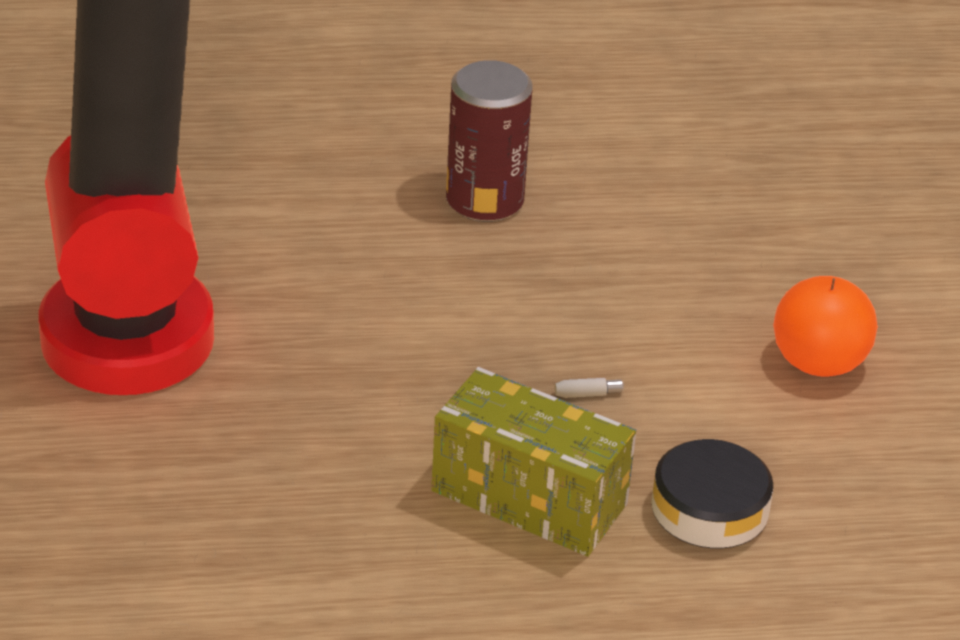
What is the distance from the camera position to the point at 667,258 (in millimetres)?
1921

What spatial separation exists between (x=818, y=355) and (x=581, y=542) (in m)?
0.260

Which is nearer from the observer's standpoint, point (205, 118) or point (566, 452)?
point (566, 452)

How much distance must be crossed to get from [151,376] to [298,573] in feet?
0.713

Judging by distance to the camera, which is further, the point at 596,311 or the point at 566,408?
the point at 596,311

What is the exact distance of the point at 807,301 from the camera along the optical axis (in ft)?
5.833

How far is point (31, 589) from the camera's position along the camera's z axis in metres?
1.604

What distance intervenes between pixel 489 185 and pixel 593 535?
1.266ft

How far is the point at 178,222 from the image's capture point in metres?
1.680

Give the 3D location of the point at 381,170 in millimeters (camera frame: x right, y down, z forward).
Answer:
(-84, -128, 1997)

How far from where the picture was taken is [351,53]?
7.000ft

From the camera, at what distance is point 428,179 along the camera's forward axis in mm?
1990

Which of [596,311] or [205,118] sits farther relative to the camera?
[205,118]

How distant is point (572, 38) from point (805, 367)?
0.509m

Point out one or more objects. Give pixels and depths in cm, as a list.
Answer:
- can (712,493): 165.8 cm

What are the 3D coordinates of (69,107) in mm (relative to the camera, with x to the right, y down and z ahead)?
(-359, -186, 2047)

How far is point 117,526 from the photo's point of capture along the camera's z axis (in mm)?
1654

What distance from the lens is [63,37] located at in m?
2.132
